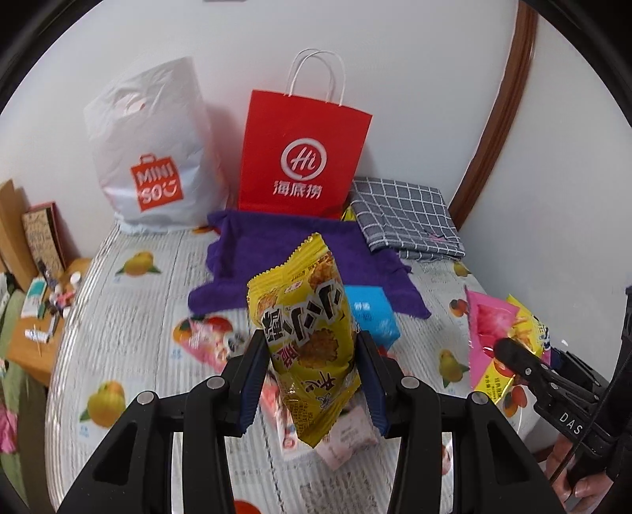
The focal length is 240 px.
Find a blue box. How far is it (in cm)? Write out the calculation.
Position in the image: (373, 316)
Edge pixels: (360, 285), (390, 347)
Size in pixels = √((390 − 360)² + (347 − 285)²) = 69 px
Real size ≈ 9.4 cm
Depth = focal length × real size ÷ size in pixels = 240 × 9.4 ÷ 69 = 32.7 cm
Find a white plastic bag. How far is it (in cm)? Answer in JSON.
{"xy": [152, 146], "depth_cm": 27.8}
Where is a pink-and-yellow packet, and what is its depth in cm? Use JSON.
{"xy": [490, 328], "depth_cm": 14.7}
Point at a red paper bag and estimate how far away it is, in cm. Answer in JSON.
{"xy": [304, 154], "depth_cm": 40.3}
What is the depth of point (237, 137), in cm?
44.3
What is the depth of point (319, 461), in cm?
20.4
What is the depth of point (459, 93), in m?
0.426
